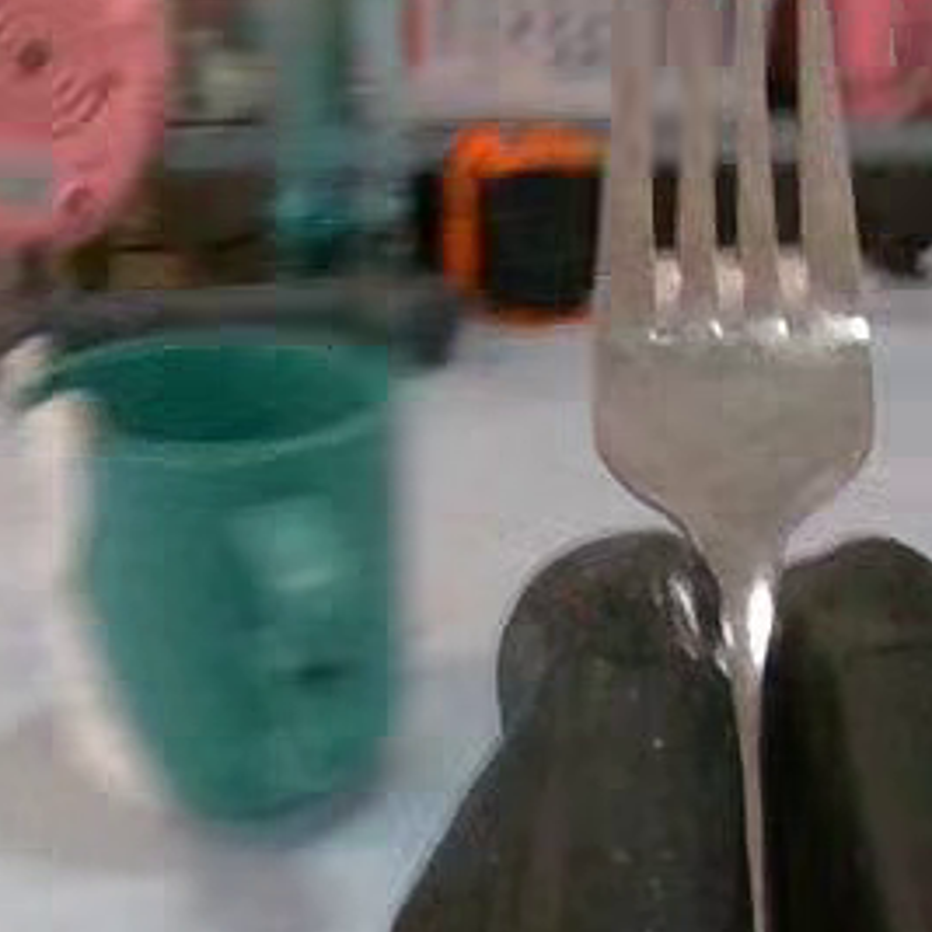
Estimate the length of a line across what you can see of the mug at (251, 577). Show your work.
True size ≈ 6.6 cm
Endpoints: (60, 587), (394, 570)
Size in the image = √((394 - 60)² + (587 - 570)²) = 334 px
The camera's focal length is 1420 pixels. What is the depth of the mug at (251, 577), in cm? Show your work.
Distance from the camera = focal length × true size / size in the image = 1420 × 6.6 / 334 = 28.1 cm
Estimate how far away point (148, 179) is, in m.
0.674
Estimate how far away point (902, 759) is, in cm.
6.9
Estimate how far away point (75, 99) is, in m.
0.629
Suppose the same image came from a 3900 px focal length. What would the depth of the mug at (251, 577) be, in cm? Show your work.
Distance from the camera = focal length × true size / size in the image = 3900 × 6.6 / 334 = 77.1 cm
